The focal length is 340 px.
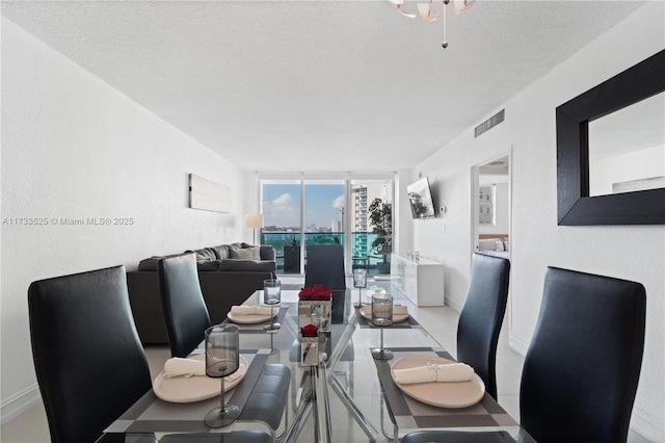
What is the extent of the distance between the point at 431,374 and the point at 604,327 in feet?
1.77

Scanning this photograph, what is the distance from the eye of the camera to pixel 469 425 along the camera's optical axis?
948 mm

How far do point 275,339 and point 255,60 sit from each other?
2.15m

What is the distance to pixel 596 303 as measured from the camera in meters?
1.08

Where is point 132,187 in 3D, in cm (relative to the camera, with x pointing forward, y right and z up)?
(361, -210, 35)

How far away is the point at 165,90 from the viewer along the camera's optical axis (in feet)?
10.9

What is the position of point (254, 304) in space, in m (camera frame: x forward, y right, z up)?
(2.31, -0.53, -0.56)

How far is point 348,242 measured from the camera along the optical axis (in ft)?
27.4

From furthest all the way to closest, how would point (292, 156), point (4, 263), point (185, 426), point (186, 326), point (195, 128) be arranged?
point (292, 156), point (195, 128), point (4, 263), point (186, 326), point (185, 426)

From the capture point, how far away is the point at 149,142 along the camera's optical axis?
3.95m

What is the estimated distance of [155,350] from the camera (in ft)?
11.0

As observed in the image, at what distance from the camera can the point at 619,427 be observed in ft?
3.11

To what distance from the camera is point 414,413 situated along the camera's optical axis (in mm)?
1019

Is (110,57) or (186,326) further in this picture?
(110,57)

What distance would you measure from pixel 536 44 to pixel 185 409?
3027 mm

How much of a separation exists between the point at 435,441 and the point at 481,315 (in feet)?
2.31

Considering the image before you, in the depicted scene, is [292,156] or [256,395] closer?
[256,395]

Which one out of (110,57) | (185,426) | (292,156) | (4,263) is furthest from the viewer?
(292,156)

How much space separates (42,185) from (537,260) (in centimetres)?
407

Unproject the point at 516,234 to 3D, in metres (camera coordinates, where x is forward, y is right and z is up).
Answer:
(3.44, 1.84, -0.13)

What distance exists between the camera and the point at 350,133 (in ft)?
15.8

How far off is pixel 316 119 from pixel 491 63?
6.69 feet
